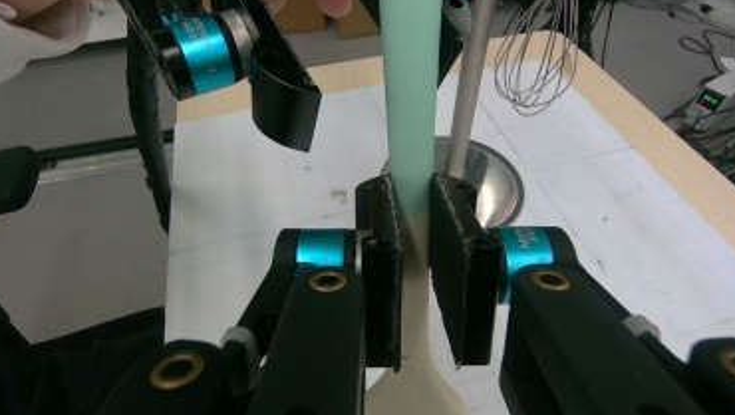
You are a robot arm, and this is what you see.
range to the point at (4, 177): 440 mm
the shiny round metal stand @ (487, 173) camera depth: 446 mm
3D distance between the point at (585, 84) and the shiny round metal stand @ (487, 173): 250 mm
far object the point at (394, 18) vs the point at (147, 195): The point at (147, 195)
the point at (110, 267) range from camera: 1118 mm
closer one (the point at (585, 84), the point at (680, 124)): The point at (585, 84)
